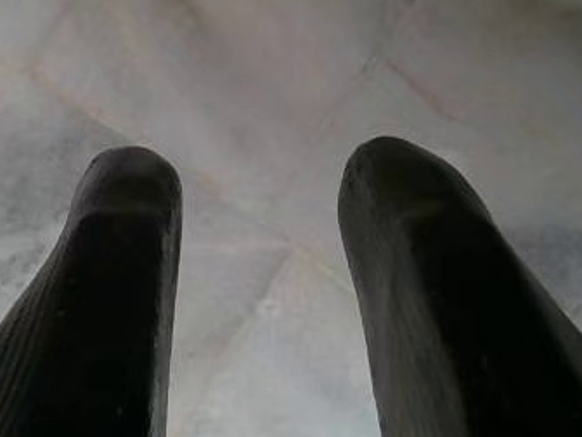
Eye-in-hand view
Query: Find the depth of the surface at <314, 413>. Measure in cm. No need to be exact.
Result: About 67 centimetres.
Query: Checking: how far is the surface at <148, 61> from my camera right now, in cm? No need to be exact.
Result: About 66 centimetres.
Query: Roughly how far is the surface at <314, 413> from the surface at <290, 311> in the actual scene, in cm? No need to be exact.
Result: About 9 centimetres.
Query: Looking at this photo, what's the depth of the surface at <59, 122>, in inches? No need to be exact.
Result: About 26 inches.
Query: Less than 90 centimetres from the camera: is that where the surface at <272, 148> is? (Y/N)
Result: Y.
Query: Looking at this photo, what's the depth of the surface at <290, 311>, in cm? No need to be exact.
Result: About 67 centimetres.
